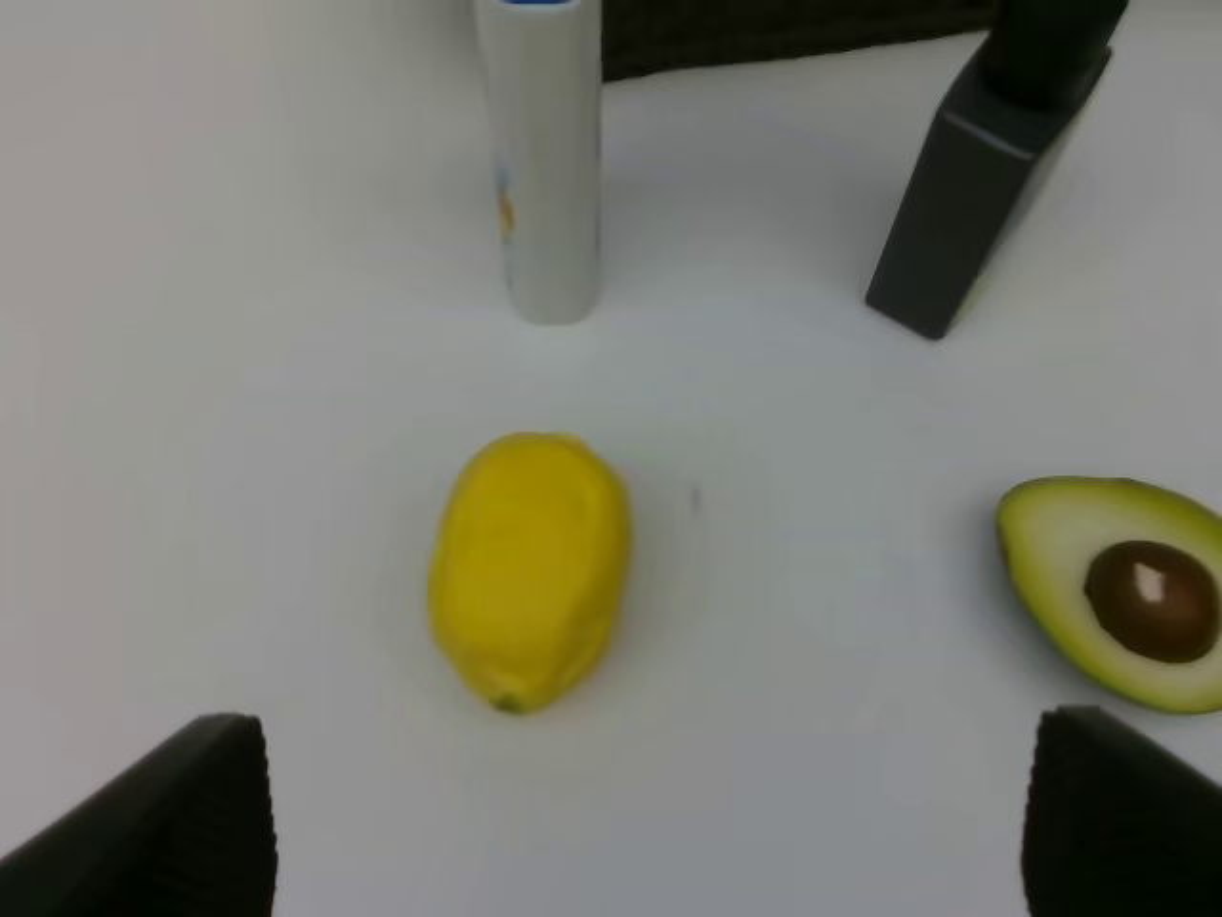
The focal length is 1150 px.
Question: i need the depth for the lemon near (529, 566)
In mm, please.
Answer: It's 321 millimetres away.

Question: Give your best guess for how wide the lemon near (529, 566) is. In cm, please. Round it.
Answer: 5 centimetres

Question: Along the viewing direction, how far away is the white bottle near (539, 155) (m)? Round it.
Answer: Its depth is about 0.34 metres.

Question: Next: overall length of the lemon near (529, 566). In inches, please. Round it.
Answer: That's around 3 inches.

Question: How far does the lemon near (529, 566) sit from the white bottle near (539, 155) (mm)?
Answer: 119 millimetres

